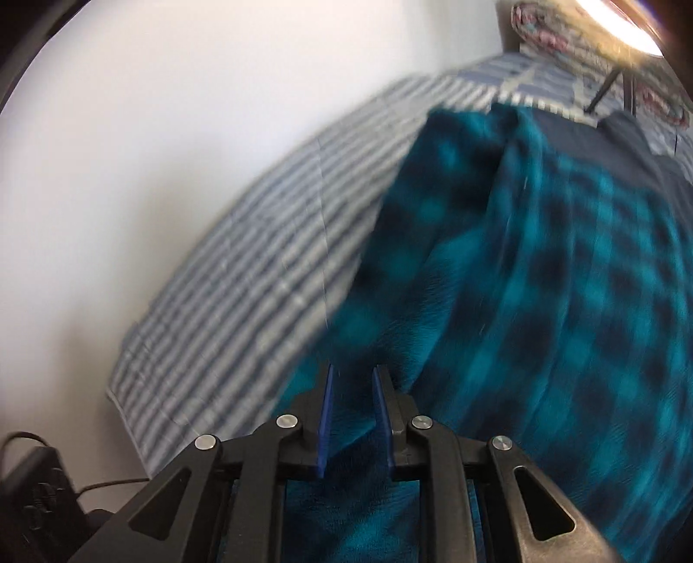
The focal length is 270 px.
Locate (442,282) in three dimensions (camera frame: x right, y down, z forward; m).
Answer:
(0.056, -0.011, 0.154)

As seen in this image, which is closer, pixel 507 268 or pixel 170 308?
pixel 507 268

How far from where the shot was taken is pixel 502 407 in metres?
0.123

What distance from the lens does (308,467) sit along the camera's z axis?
6.4 centimetres

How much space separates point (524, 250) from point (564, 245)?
36 mm

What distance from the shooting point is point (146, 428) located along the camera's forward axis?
193mm

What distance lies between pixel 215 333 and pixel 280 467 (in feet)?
0.584

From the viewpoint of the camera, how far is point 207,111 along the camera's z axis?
206 mm

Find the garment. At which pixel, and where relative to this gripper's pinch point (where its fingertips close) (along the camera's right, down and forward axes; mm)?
[542, 282], offset (129, -48, 17)

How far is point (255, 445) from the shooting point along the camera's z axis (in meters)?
0.066

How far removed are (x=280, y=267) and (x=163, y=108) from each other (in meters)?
0.219

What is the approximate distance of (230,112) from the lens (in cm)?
22.5

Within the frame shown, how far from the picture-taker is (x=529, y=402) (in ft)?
0.389

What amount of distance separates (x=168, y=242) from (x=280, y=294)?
0.179 meters

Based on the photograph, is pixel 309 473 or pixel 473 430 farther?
pixel 473 430

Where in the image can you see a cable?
[108,484]

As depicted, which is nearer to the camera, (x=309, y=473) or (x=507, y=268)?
(x=309, y=473)

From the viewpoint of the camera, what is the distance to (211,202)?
27.5cm

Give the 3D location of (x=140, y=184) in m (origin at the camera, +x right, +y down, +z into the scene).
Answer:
(-0.219, -0.121, 0.197)

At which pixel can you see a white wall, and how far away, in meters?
(194, 130), 0.209 meters
